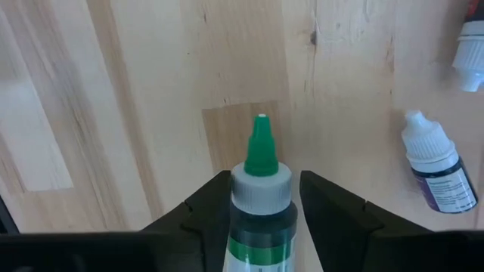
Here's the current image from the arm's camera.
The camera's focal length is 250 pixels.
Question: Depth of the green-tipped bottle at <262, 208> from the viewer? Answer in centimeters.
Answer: 9.7 cm.

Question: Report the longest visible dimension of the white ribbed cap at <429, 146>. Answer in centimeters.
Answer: 2.1 cm.

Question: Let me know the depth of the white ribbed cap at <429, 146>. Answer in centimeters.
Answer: 10.1 cm.

